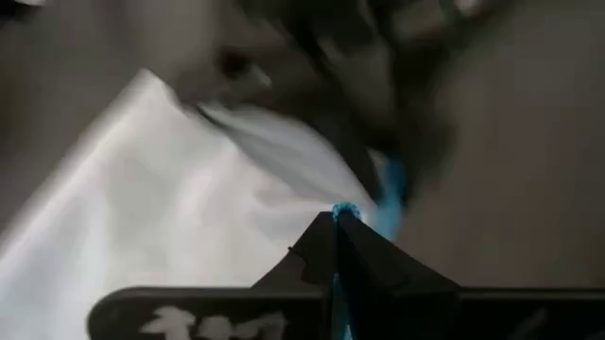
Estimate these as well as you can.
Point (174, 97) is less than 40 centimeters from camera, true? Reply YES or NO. YES.
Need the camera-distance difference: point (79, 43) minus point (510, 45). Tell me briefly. Roughly 5 centimeters farther from the camera.
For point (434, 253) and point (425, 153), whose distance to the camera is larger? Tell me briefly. Farther: point (425, 153)
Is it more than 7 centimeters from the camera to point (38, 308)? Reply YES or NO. YES.
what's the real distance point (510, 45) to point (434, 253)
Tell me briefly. It comes to 15 centimeters.
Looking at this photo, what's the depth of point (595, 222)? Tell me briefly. It's roughly 15 centimeters from the lens.
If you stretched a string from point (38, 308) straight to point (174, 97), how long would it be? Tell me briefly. roughly 15 centimeters
